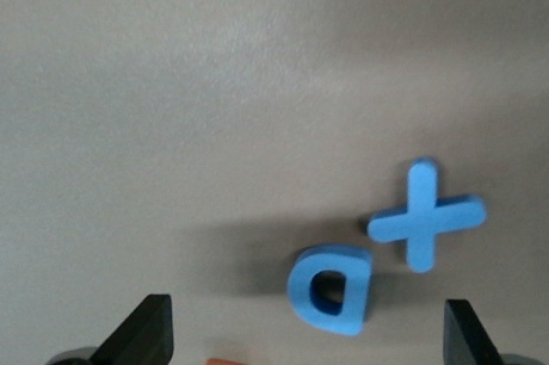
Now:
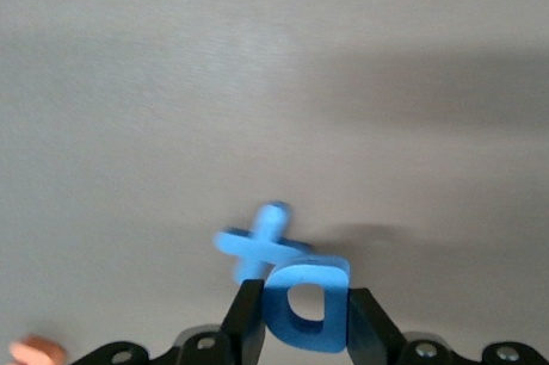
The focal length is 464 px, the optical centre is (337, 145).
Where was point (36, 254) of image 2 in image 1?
[196, 268]
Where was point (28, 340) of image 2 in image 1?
[209, 364]
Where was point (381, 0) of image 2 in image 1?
out of view
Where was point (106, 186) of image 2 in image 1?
[261, 174]
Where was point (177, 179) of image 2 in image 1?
[345, 147]
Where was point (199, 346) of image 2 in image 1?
on the gripper
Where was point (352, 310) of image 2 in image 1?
on the gripper
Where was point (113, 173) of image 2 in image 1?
[266, 156]
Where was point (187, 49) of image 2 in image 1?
out of view
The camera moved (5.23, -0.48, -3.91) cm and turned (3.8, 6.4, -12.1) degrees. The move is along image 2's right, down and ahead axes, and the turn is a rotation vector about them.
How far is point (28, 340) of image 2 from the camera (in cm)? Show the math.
In image 1: (209, 364)
Lens distortion: small
Corrected for the turn = (209, 364) rotated by (-3.8, -6.4, 12.1) degrees = (95, 373)
Shift in x = 95 - 28 = 67 px
Pixels from centre = 95 - 337 = -242 px
Depth = (focal length * move right - pixels from centre * move ahead) / shift = (464 * 5.23 - (-242) * (-3.91)) / 67 = (2426.72 - 946.22) / 67 = 1480.5 / 67 = 22.1 cm
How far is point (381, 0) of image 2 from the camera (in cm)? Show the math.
In image 1: out of view, so can't triangulate
Estimated depth ~ 17.8 cm
